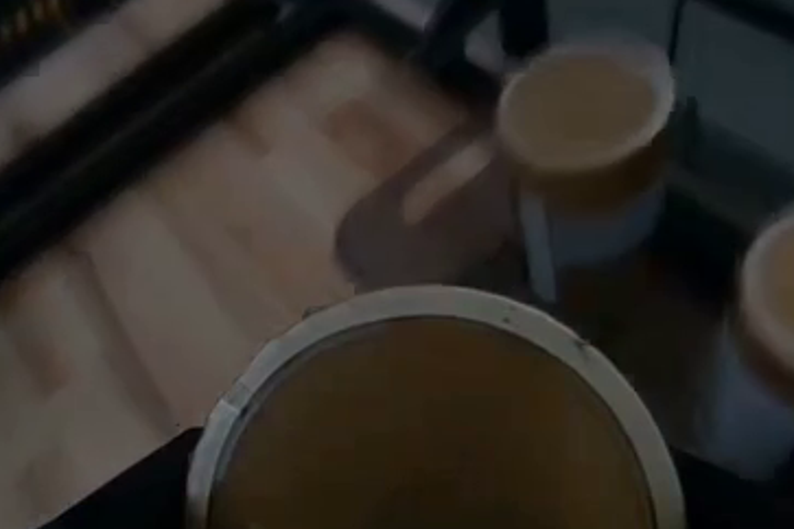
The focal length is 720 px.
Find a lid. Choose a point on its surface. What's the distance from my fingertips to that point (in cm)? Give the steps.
Where the fingertips would meet: pixel (428, 457), depth: about 10.9 cm
Lid: pixel (431, 508), depth: about 8.1 cm
Forward = object depth - fingertip depth = 8.1 - 10.9 = -2.8 cm
Right of the fingertips: about -0.2 cm
Down from the fingertips: about 0.1 cm
Total distance = sqrt(forward^2 + right^2 + down^2) = sqrt((-2.8)^2 + (-0.2)^2 + 0.1^2) = 2.8 cm
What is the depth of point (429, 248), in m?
0.370
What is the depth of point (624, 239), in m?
0.266
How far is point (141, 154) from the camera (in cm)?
46.6
